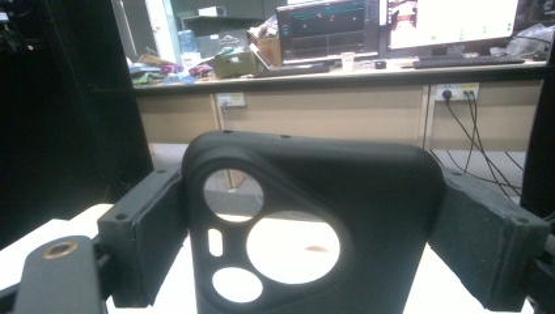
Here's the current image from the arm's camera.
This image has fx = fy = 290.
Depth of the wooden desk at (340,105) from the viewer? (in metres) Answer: I'd estimate 1.57 m.
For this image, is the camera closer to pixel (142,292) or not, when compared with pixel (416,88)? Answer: Yes
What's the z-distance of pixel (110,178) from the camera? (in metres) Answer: About 1.49 m from the camera.
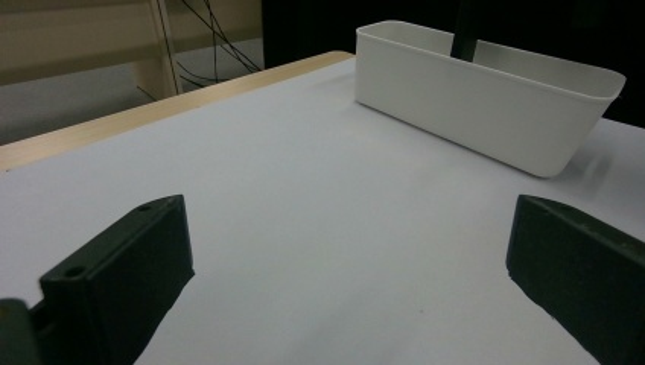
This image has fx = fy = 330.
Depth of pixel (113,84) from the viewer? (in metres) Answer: I'd estimate 2.01 m.
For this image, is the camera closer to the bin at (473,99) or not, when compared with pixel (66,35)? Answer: Yes
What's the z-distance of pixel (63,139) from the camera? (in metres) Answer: About 0.38 m from the camera.
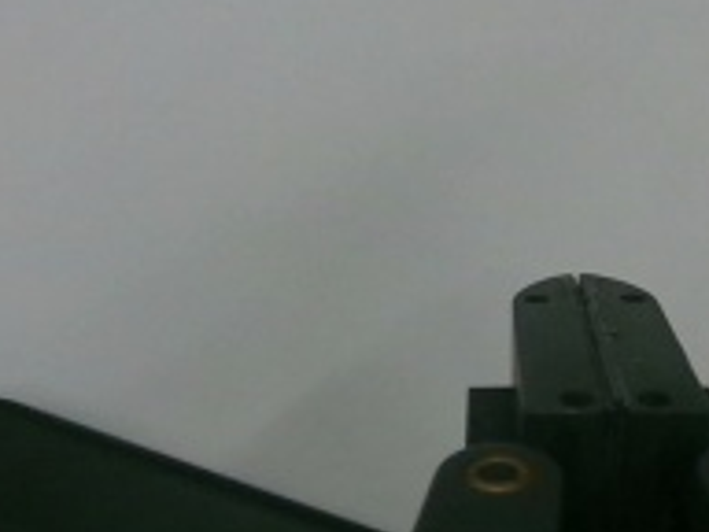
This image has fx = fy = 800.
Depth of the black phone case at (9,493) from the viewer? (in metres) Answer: I'd estimate 0.15 m.
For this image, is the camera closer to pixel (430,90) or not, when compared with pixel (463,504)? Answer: No
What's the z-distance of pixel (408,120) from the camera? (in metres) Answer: About 0.19 m from the camera.
